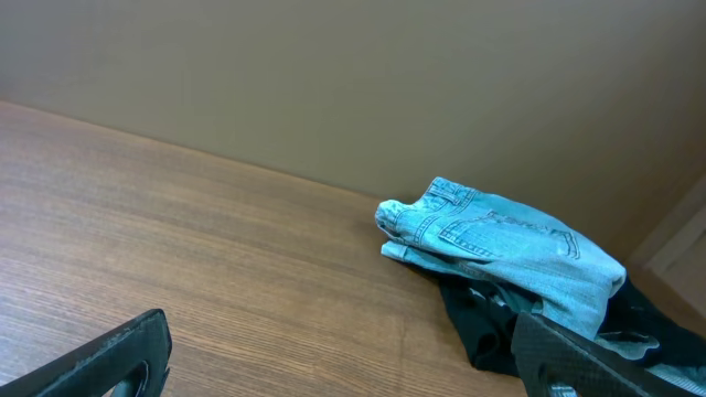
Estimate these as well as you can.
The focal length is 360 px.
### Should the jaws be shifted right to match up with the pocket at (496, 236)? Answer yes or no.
Yes.

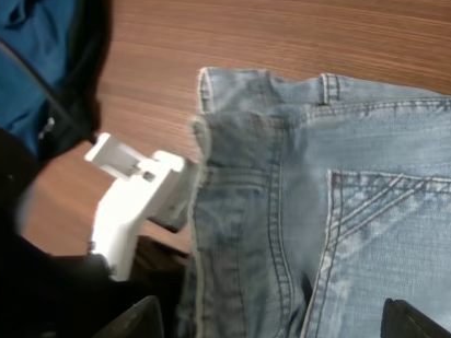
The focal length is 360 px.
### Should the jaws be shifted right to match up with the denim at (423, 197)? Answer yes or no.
Yes.

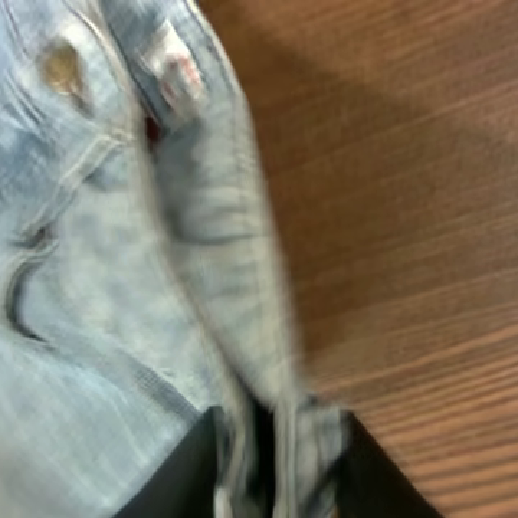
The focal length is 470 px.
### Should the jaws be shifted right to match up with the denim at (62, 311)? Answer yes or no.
No.

